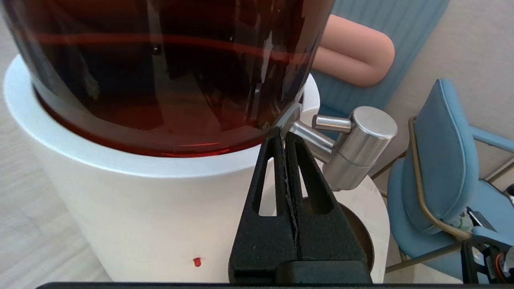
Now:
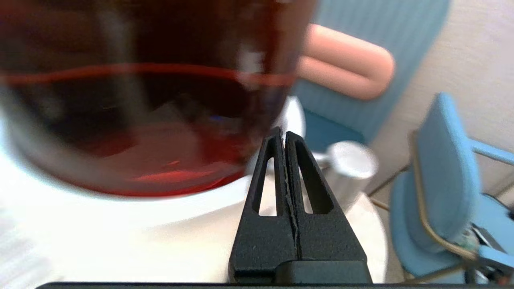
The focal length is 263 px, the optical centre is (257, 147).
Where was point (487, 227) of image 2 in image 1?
[481, 210]
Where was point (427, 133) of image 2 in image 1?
[426, 119]
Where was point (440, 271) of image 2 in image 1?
[436, 251]
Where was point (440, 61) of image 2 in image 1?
[441, 47]
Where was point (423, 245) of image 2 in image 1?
[420, 227]
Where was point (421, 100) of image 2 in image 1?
[420, 87]
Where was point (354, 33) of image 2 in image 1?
[355, 18]
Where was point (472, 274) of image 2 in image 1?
[468, 251]
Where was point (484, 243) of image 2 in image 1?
[478, 224]
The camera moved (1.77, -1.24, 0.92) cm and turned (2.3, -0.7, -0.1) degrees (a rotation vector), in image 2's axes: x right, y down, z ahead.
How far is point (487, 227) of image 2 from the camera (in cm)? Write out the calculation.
Same point in image 1: (481, 210)
Lens distortion: small
Without the rotation = (481, 210) rotated by (-2.3, 0.7, 0.1) degrees = (489, 222)
Disparity in y = 222 - 227 = -5 px, too small to triangulate
Depth by eye: about 90.8 cm
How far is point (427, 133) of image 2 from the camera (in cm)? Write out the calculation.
Same point in image 1: (426, 119)
Lens distortion: small
Without the rotation = (426, 119) rotated by (-2.3, 0.7, 0.1) degrees = (430, 130)
Disparity in x = 430 - 427 = 3 px, too small to triangulate
Depth by eye: about 85.6 cm
